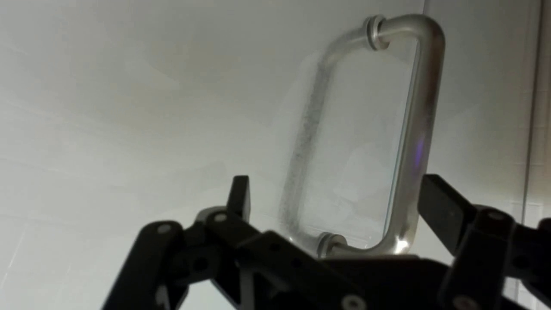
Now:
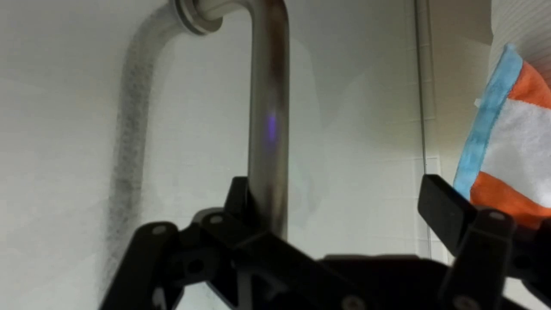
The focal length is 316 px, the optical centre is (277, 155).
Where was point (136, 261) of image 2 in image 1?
on the gripper
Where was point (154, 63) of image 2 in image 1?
[337, 65]
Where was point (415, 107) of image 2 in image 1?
[522, 150]
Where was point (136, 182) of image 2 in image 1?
[310, 139]
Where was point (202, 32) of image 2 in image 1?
[376, 49]
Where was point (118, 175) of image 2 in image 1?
[303, 130]
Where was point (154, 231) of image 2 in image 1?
on the gripper
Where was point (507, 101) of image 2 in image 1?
out of view
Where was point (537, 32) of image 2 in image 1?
out of view
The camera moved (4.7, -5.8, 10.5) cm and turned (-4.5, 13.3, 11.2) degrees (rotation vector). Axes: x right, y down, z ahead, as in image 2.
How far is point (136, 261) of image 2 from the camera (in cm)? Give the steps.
In image 1: it moves with the camera, so can't triangulate
Estimated depth ≈ 9.1 cm
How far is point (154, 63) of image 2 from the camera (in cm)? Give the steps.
In image 1: (337, 65)
Lens distortion: small
Corrected for the turn = (337, 65) rotated by (4.5, -13.3, -11.2) degrees = (243, 36)
Parallax in x = 243 - 154 = 89 px
Pixels from centre = 243 - 277 = -34 px
Depth = (focal length · move right - pixels from centre · move ahead) / parallax = (316 · 4.7 - (-34) · 10.5) / 89 = (1485.2 - (-357)) / 89 = 1842.2 / 89 = 20.7 cm
